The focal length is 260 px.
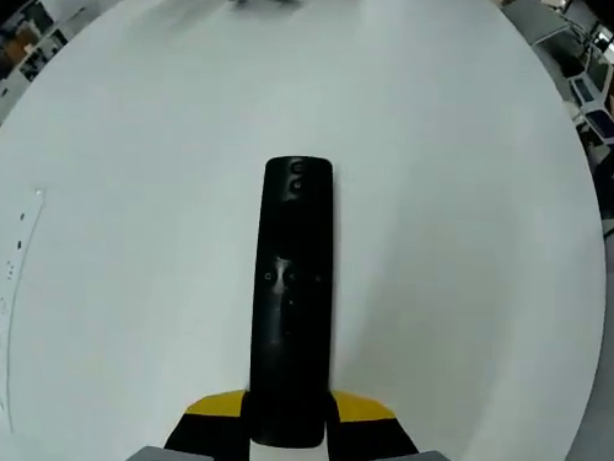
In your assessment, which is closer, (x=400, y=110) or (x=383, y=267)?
(x=383, y=267)

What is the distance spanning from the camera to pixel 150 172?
159mm

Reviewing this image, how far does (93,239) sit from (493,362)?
29.0cm

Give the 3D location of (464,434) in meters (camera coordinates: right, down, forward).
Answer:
(0.105, 0.125, 0.104)

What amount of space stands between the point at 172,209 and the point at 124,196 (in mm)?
48

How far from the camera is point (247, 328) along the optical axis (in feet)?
0.418

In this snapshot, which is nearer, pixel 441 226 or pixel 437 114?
pixel 441 226

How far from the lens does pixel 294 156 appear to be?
133mm

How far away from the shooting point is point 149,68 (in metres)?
0.206

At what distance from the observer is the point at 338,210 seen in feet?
0.488

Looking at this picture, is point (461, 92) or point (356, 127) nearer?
point (356, 127)

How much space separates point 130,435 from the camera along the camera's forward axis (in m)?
0.100

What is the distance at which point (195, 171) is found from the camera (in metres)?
0.158

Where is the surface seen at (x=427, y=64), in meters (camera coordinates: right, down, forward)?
(0.122, -0.171, 0.203)

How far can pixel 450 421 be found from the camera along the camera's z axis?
10.8 cm

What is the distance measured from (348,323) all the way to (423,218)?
78 millimetres

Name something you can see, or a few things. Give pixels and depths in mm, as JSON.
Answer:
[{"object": "black remote", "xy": [291, 304], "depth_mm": 109}, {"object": "white round table", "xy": [439, 192], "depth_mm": 155}]

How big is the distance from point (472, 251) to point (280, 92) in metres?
0.176
